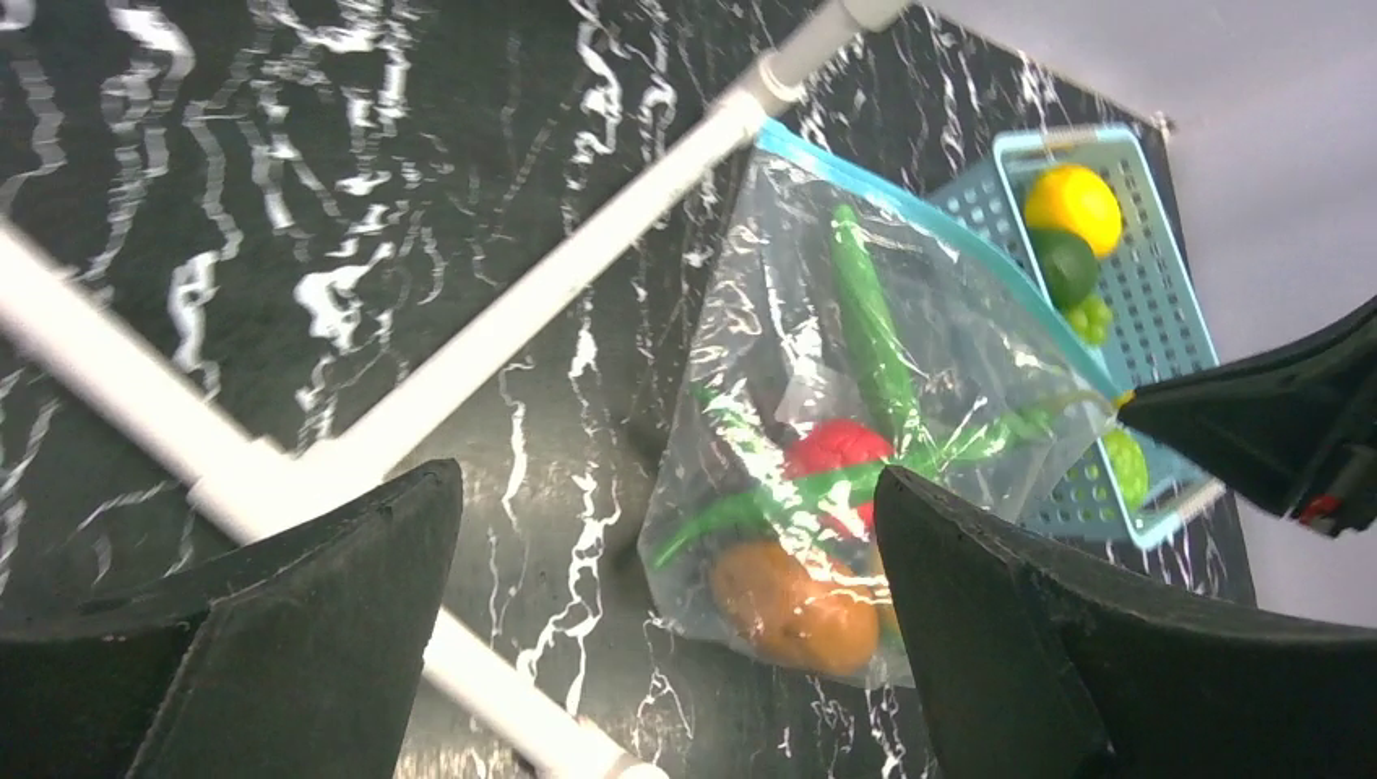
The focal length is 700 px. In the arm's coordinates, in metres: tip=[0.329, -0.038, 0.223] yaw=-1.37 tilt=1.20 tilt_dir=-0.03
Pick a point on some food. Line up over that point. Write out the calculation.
Food: at (806, 617)
Going straight down, the gripper lands at: (440, 536)
Offset right in the picture ≈ 0.156 m
Offset up in the picture ≈ -0.037 m
Picture right, in the arm's axes = (cos(yaw), sin(yaw)) = (cos(-1.37), sin(-1.37)) = (0.199, -0.980)
Picture up, in the arm's axes = (-sin(yaw), cos(yaw)) = (0.980, 0.199)
Move = offset right × picture right + offset up × picture up = 0.156 × (0.199, -0.980) + (-0.037) × (0.980, 0.199) = (-0.005, -0.160) m
Goal = tip + move = (0.329, -0.038) + (-0.005, -0.160) = (0.324, -0.198) m
Distance to move = √((-0.005)² + (-0.160)²) = 0.160 m
Lined up to begin with (within 0.02 m)? 0.160 ≥ 0.02, so no
